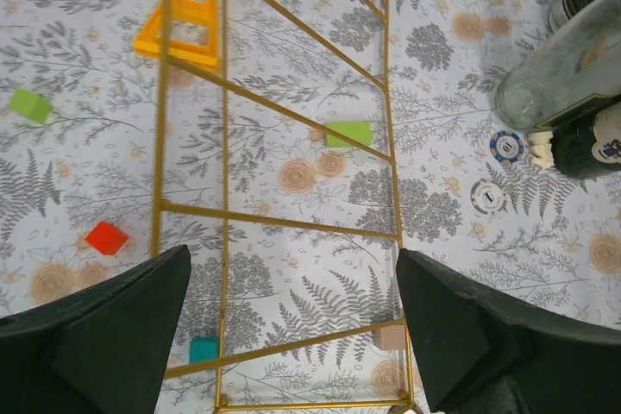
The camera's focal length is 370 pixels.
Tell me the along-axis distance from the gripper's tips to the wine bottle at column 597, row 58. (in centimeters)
22.8cm.
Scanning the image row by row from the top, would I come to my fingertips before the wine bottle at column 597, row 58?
No.
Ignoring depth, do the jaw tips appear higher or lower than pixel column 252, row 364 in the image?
Higher.
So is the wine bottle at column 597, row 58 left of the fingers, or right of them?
Right.
